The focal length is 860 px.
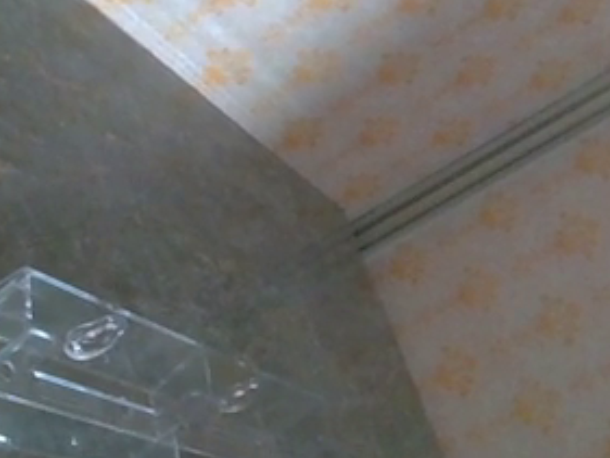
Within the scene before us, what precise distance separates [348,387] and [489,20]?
390 mm

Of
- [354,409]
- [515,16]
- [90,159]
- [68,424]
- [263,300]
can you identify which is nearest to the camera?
[68,424]

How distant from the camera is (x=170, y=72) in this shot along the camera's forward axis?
0.770 meters

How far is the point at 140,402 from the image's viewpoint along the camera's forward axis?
338 mm

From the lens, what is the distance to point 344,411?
71.9cm

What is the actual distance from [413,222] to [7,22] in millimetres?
609

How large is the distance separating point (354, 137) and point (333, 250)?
12.8 centimetres

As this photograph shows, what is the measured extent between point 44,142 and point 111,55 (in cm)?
18.0

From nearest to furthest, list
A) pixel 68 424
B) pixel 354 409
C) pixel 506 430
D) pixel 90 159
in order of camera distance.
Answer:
pixel 68 424 → pixel 90 159 → pixel 354 409 → pixel 506 430

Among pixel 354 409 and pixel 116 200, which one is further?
pixel 354 409

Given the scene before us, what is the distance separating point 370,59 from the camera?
2.804ft

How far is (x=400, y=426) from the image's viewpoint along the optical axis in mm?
824

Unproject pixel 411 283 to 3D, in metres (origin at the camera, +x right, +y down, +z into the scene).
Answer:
(0.124, 0.062, 1.038)

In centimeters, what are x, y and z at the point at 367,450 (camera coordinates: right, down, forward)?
(5.0, 17.8, 72.6)

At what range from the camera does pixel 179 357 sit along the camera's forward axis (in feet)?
1.130

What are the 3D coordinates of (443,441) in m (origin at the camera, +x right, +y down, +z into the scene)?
(0.145, 0.222, 0.951)

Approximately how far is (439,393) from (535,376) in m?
0.105

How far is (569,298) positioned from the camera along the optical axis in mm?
939

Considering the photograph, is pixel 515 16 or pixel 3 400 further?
pixel 515 16

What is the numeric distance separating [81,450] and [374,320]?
614 millimetres

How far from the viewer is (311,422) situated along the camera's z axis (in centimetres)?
65.3

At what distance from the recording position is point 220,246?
2.198 ft

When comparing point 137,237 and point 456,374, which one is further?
point 456,374
